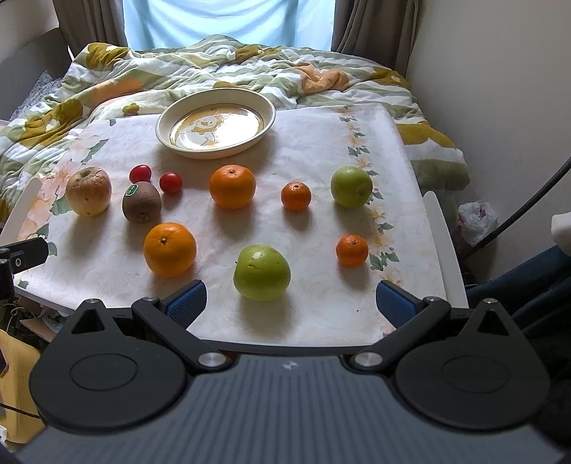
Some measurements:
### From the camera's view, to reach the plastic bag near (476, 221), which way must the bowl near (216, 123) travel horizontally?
right

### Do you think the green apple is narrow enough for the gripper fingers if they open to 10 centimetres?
yes

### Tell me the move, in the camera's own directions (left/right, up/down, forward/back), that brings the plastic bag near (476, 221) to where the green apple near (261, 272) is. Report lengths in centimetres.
60.7 centimetres left, 3.9 centimetres down and 44.7 centimetres back

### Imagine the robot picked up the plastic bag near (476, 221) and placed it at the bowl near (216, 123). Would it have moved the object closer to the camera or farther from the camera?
closer

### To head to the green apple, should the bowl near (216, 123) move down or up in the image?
down

